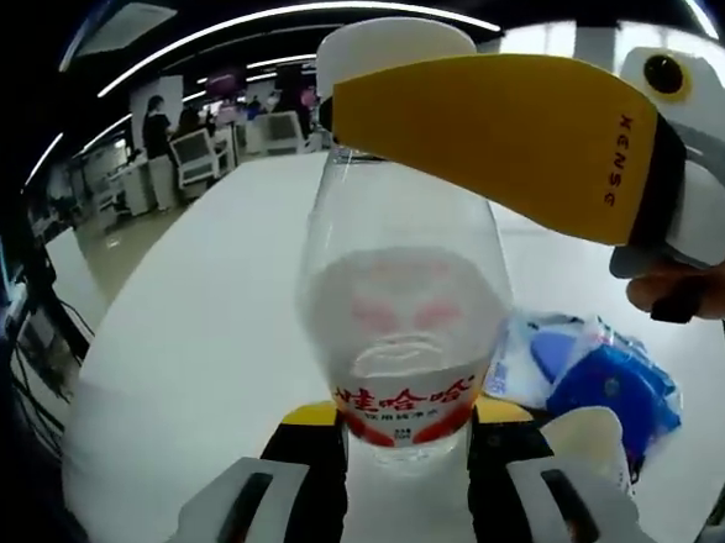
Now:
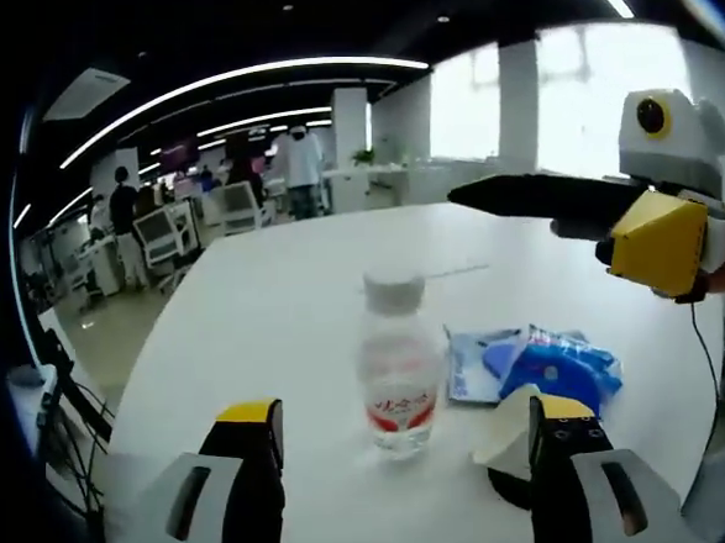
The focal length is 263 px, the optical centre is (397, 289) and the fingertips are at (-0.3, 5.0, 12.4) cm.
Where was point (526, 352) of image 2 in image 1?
[596, 353]
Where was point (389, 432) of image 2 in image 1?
[380, 449]
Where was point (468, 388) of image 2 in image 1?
[508, 382]
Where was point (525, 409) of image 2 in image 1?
[604, 439]
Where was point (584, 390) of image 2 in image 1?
[638, 416]
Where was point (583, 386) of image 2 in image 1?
[638, 412]
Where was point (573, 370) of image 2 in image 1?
[634, 389]
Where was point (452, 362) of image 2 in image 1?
[498, 342]
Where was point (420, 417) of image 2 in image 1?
[439, 427]
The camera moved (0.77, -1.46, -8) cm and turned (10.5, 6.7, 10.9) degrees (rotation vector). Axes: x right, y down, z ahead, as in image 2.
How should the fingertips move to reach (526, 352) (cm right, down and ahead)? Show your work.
Same point in image 1: (596, 353)
Lens distortion: too large to triangulate
Depth by eye ≈ 24.1 cm
Right of the camera ≈ 13.2 cm
Down from the camera ≈ 6.4 cm
Offset = (right, down, depth) - fingertips = (13.2, 6.4, 24.1) - (-0.3, 5.0, 12.4) = (13.5, 1.4, 11.7) cm
Between the fingers? no
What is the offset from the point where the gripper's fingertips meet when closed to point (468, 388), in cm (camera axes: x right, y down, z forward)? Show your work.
Same point in image 1: (508, 382)
Lens distortion: too large to triangulate
Depth by eye ≈ 26.7 cm
Right of the camera ≈ 7.8 cm
Down from the camera ≈ 10.8 cm
Offset = (right, down, depth) - fingertips = (7.8, 10.8, 26.7) - (-0.3, 5.0, 12.4) = (8.1, 5.8, 14.3) cm
Between the fingers? no
